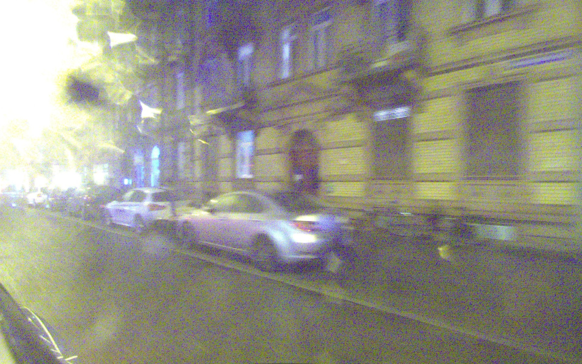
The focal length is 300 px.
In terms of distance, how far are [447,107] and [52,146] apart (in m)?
53.9

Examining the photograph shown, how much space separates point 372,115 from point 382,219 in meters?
3.06

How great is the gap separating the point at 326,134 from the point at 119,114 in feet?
60.5

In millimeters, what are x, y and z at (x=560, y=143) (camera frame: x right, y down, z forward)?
(5732, -758, 6340)

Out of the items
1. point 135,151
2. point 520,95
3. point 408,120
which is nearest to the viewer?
point 520,95

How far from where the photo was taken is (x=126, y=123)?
1887 centimetres

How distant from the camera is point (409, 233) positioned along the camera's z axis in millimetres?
8122

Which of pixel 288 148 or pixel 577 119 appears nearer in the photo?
pixel 577 119

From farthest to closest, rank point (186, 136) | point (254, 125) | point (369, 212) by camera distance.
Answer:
1. point (186, 136)
2. point (254, 125)
3. point (369, 212)

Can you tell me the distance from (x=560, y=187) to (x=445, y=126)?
265 cm

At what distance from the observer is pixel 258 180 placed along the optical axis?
12.3m

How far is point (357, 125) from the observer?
9.43 meters

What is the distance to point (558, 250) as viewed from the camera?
6179mm

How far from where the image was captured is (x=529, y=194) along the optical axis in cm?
666

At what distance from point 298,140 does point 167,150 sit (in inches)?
366

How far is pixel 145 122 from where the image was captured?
19013mm

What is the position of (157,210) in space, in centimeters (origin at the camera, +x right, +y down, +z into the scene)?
(-382, 85, 896)

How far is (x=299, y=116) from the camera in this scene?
1096 cm

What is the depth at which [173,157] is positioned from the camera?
17.2m

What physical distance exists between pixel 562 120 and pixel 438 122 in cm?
240

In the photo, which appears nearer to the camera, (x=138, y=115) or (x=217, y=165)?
(x=217, y=165)

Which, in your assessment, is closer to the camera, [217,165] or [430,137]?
[430,137]

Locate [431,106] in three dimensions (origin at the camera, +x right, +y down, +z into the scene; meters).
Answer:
(3.82, -1.92, 7.98)
